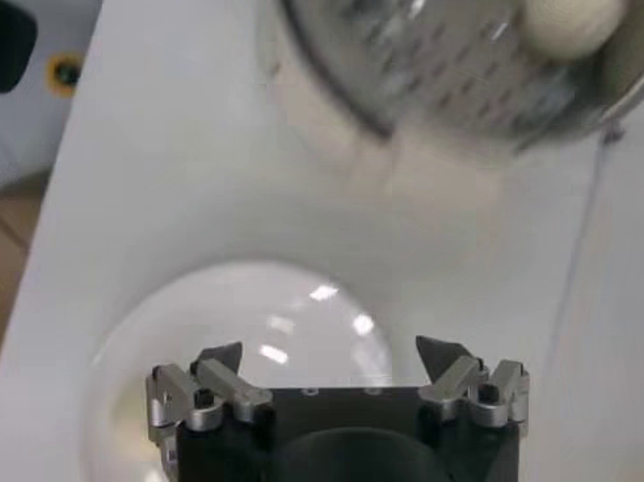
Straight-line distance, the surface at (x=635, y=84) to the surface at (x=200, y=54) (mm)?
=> 368 mm
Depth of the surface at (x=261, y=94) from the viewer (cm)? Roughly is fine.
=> 44 cm
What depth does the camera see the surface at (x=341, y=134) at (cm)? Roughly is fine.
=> 37 cm
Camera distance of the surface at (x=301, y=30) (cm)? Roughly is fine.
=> 29 cm
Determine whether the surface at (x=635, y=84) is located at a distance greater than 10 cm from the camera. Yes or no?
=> yes
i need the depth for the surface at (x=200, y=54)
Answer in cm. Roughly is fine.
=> 43 cm
